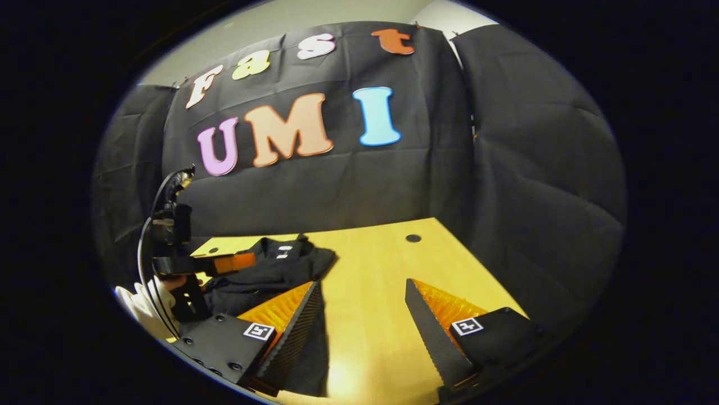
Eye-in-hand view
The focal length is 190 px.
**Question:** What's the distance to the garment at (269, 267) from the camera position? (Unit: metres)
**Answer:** It's about 0.490 m away.

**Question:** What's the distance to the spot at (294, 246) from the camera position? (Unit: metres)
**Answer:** About 0.633 m from the camera.

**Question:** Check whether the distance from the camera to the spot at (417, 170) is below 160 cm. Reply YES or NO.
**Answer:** YES.

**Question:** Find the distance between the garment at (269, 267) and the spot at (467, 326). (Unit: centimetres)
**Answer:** 53.1 cm or so.

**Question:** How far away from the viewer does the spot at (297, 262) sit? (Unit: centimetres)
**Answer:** Depth: 51.9 cm.

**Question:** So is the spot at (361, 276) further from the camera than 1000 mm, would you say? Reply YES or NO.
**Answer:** NO.

